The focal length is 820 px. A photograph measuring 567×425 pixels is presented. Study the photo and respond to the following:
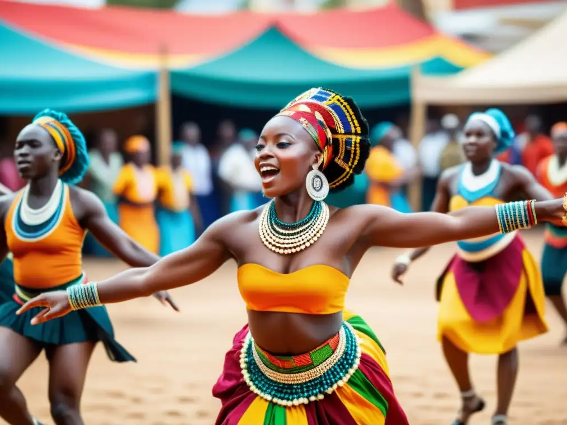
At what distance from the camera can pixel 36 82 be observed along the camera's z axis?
13204mm

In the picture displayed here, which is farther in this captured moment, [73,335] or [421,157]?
[421,157]

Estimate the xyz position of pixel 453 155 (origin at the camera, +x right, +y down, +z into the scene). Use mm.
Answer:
(3328, -1124, 16176)

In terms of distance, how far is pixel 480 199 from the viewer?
18.0 feet

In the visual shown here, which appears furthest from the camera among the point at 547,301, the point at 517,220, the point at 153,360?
the point at 547,301

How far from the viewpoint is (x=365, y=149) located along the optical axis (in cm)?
355

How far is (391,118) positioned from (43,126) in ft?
47.4

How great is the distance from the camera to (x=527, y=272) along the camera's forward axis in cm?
553

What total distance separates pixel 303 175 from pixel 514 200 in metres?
2.54

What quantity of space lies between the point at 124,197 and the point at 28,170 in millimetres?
7239

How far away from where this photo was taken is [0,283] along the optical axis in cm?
517

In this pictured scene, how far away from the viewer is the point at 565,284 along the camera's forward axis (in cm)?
1178

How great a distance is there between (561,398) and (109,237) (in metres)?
3.82

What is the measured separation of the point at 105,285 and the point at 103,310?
1.16m

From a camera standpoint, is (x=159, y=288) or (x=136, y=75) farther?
(x=136, y=75)

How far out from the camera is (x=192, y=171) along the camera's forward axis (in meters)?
14.7

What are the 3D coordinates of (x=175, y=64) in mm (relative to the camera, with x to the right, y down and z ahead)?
(-2093, -2875, 16026)

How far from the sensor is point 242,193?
1469 cm

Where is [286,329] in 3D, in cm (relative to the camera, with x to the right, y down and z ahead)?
(1, 47, 334)

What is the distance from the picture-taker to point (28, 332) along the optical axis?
4.40m

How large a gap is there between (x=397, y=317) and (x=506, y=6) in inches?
715

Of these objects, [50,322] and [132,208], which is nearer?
[50,322]

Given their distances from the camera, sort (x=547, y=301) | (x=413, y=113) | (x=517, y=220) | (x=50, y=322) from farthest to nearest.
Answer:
(x=413, y=113) > (x=547, y=301) > (x=50, y=322) > (x=517, y=220)
